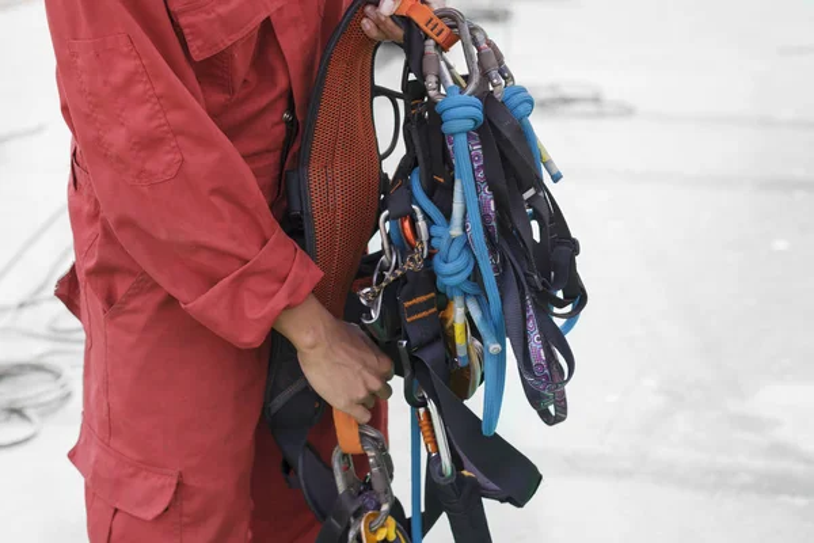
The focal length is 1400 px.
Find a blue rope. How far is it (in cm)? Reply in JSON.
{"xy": [466, 253], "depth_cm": 142.9}
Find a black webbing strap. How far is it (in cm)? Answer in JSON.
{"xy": [456, 412], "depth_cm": 146.2}
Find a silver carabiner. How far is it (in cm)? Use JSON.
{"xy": [379, 471], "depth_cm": 155.4}
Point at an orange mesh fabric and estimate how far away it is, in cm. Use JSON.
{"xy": [343, 164], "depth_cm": 148.9}
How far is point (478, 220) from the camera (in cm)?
139.9
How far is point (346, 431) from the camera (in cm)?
153.8
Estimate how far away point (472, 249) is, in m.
1.427
